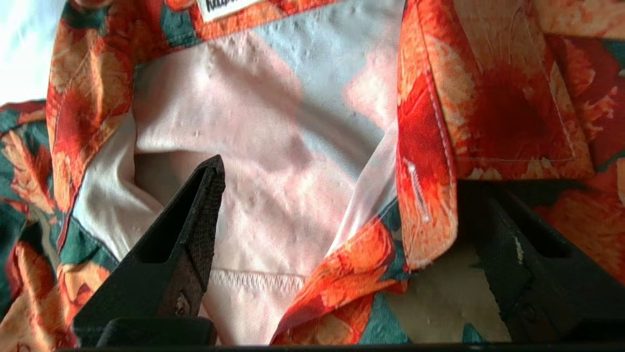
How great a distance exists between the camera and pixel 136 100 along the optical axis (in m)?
0.17

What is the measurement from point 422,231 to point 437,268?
0.125 feet

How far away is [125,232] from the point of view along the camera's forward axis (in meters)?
0.16

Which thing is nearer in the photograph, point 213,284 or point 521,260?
point 521,260

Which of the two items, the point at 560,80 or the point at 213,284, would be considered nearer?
the point at 560,80

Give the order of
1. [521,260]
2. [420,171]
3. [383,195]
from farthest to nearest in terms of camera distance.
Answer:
1. [383,195]
2. [420,171]
3. [521,260]

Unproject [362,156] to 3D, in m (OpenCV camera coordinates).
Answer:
(0.021, -0.008, 0.139)

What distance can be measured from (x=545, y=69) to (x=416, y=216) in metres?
0.07

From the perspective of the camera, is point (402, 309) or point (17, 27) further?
point (17, 27)

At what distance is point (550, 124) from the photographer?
10.6 cm

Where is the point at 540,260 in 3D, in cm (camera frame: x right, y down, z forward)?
(5.1, 2.0, 7.0)

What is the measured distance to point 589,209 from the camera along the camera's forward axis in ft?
0.35

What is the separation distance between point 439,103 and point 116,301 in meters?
0.09

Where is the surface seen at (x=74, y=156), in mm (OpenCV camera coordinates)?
(-123, -8, 159)

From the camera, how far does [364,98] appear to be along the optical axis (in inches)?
5.51

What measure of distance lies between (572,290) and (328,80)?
116 millimetres

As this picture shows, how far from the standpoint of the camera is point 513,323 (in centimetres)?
8.0

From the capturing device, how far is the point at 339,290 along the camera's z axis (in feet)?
0.41

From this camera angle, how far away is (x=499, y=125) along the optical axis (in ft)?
0.32

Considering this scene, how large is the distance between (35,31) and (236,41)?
16.3cm

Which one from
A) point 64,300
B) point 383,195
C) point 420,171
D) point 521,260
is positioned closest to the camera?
point 521,260

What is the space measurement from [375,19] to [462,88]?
2.62 inches

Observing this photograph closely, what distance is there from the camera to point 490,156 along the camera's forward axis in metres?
0.10
